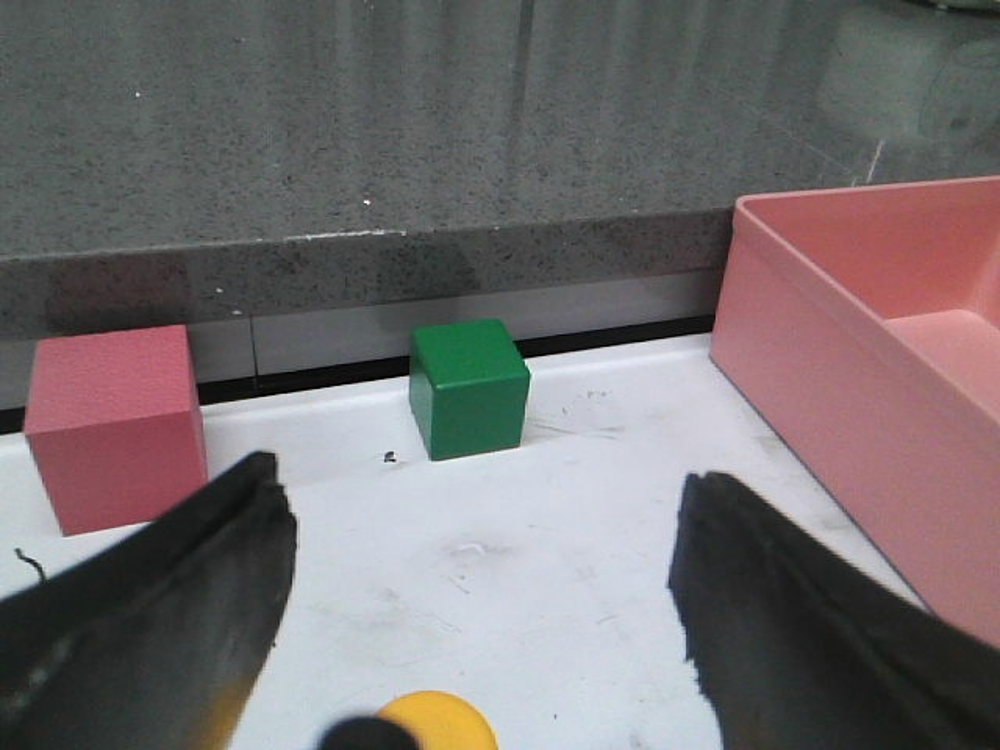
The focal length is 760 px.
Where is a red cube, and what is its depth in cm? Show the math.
Pixel: (113, 421)
Edges: (98, 335), (129, 522)
Size in pixels = √((129 − 98)² + (522 − 335)²) = 190 px
True size ≈ 8.2 cm
Distance = focal length × true size ÷ size in pixels = 760 × 8.2 ÷ 190 = 32.8 cm
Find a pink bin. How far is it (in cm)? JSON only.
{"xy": [860, 319], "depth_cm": 34.2}
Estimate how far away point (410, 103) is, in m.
0.516
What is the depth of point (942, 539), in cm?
31.9
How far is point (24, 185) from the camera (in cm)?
37.2
